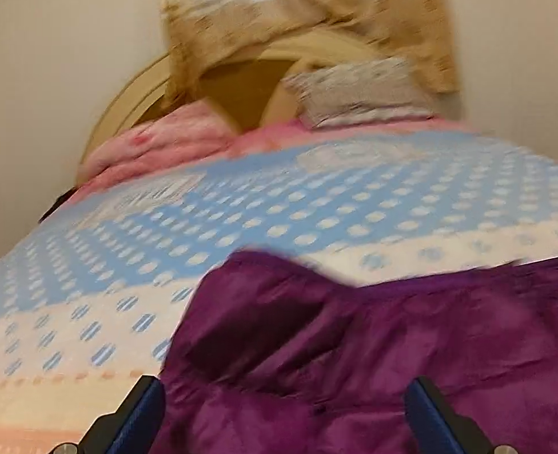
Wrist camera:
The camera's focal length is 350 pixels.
<question>Does the surface at x=445, y=8 lie beyond 59 centimetres of the camera?</question>
<answer>yes</answer>
<question>What is the distance between the camera and the pink folded blanket in cm? Don't use digits. If it isn't there, say 'not visible'.</question>
<answer>one hundred twenty-two centimetres</answer>
<question>Point to a bed. If it isn't there, say 'not visible'.</question>
<answer>x=222, y=233</answer>
